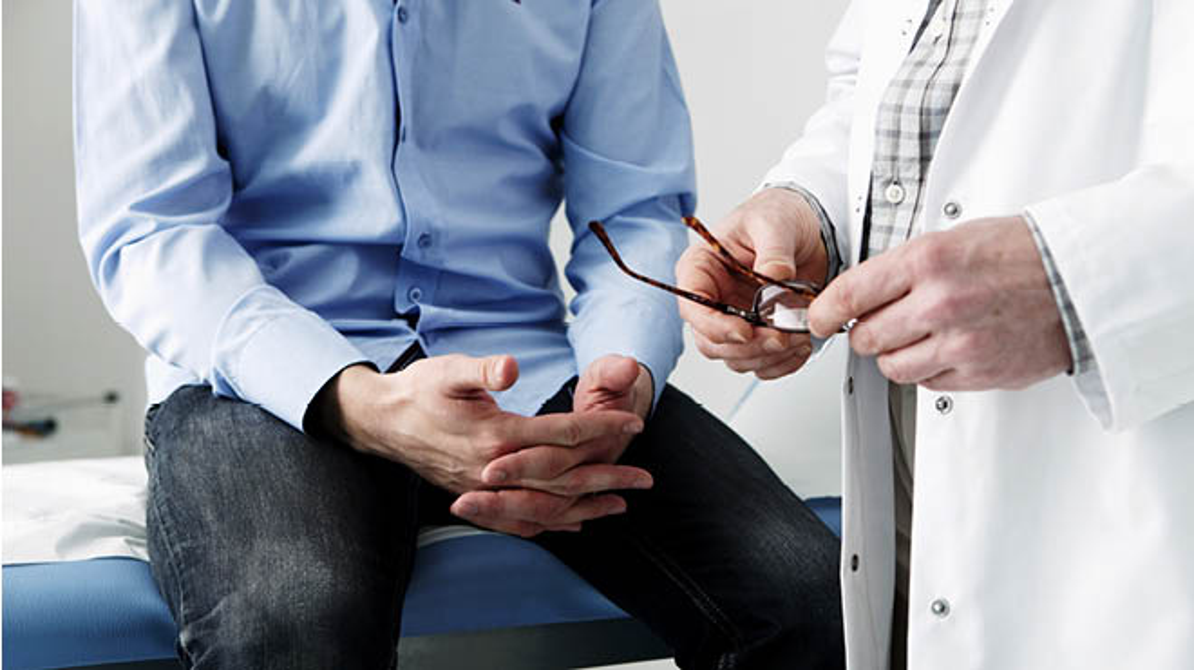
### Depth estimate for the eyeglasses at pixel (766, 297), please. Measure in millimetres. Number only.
1101

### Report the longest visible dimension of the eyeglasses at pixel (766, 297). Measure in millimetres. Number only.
139

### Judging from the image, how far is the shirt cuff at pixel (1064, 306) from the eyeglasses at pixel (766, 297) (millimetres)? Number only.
198

